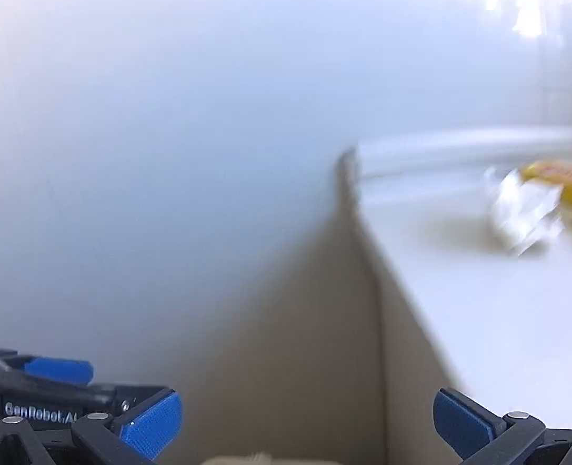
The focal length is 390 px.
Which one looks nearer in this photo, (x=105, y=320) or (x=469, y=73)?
(x=469, y=73)

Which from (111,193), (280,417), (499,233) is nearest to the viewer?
(499,233)

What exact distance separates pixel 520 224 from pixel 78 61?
0.430 m

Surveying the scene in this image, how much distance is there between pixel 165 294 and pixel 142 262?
4.6 cm

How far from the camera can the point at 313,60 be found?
1.148ft

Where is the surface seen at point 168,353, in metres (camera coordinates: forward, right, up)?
(0.460, -0.147, -0.144)

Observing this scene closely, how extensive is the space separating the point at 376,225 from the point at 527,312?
16.6cm

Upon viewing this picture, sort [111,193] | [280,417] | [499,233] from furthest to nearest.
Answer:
[280,417], [111,193], [499,233]

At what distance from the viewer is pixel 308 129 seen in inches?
14.83

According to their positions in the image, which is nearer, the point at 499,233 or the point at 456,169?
the point at 499,233

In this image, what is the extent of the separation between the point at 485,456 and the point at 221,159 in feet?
1.162

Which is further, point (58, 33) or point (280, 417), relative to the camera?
point (280, 417)

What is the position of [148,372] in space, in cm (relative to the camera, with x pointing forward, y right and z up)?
(47.0, -18.1, -17.4)

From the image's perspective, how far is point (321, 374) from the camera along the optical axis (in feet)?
1.601

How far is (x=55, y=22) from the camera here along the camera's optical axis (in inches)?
12.16

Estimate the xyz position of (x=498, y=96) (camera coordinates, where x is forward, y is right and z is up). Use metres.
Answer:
(0.369, 0.222, 0.156)

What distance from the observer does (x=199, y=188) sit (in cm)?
39.0

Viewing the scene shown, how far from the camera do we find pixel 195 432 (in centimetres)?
51.7

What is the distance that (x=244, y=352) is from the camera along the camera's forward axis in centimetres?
46.8

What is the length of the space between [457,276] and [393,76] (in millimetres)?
206

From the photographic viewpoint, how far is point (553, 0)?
319mm

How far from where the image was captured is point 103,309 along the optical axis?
1.414 ft

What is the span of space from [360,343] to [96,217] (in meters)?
0.346
